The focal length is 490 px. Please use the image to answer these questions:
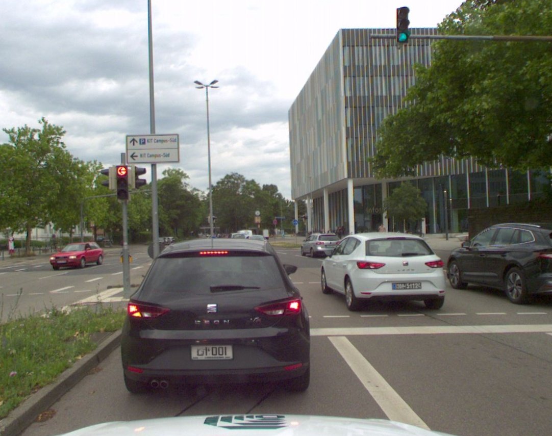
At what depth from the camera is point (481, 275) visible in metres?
11.6

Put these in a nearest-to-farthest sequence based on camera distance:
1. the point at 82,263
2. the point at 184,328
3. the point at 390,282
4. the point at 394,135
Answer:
the point at 184,328, the point at 390,282, the point at 394,135, the point at 82,263

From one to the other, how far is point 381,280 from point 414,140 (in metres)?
14.8

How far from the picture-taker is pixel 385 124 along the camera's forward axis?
22.7 meters

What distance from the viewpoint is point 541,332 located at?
24.0ft

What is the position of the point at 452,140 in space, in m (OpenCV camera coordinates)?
(8.36, -3.67, 24.76)

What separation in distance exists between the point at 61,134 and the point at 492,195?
51.5 metres

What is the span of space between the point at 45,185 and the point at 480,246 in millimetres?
38319

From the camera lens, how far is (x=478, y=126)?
20515 millimetres

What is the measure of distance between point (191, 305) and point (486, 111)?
49.8 ft

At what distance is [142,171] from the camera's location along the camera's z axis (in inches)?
459

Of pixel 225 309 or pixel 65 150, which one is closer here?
pixel 225 309

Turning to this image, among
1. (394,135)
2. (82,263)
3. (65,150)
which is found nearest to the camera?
(394,135)

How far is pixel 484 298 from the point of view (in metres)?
10.9

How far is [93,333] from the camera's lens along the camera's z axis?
6.61m

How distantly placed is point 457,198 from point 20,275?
58.5 m

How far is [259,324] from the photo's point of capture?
4145mm

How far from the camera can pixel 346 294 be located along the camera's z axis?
962 centimetres

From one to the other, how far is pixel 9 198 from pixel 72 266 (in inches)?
623

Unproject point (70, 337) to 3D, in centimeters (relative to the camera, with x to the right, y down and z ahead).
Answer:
(-257, 146, 593)

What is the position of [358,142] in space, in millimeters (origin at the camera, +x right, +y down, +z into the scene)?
(10565, -10008, 67354)

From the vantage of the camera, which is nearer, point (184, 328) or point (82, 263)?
point (184, 328)

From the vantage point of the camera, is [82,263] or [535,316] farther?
[82,263]
